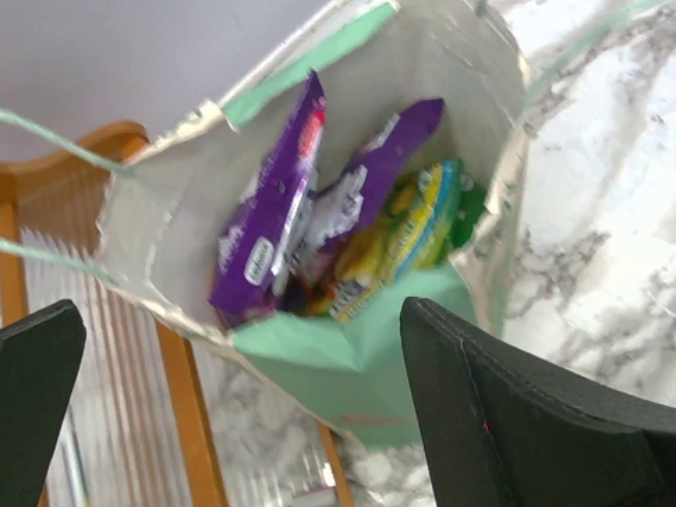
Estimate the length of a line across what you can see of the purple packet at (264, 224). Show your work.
Physical size ≈ 13.9 cm
Edge pixels: (229, 324), (317, 80)
Apparent size = √((317 - 229)² + (324 - 80)²) = 259 px
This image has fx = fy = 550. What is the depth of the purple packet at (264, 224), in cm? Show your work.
Distance = focal length × physical size / apparent size = 550 × 13.9 / 259 = 29.5 cm
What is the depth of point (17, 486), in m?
0.109
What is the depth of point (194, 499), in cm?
31.1
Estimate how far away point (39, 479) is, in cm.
11.9
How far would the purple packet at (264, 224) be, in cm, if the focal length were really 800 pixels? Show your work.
Distance = focal length × physical size / apparent size = 800 × 13.9 / 259 = 42.9 cm
